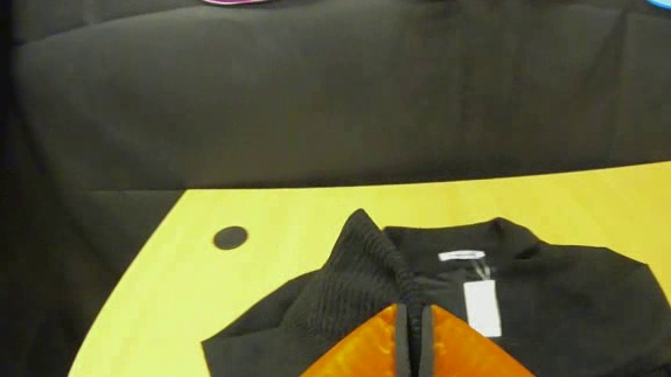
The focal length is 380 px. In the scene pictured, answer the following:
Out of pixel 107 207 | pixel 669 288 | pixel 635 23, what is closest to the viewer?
pixel 669 288

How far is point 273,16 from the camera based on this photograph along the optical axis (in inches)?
19.42

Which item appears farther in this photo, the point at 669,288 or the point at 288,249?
the point at 288,249

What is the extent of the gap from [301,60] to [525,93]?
0.36 m

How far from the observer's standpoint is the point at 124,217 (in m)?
0.72

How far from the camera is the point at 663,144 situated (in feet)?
1.69

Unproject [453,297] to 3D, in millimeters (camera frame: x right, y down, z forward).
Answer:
(112, 126, 342)

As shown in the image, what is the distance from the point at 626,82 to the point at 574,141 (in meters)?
0.16

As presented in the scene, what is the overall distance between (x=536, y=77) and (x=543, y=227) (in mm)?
273

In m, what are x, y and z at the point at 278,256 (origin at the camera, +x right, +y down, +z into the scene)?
(-0.076, 0.099, 0.468)

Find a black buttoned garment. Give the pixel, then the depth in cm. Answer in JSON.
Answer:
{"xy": [594, 322], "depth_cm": 25.7}

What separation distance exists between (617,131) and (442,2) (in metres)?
0.42

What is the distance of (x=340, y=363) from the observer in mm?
104

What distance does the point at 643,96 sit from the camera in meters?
0.47

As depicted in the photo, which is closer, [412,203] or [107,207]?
[412,203]

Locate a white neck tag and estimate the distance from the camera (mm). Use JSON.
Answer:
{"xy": [481, 306], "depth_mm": 322}

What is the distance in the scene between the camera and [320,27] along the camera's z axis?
0.50 m

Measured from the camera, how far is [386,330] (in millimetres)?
123

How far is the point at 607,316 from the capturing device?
256mm
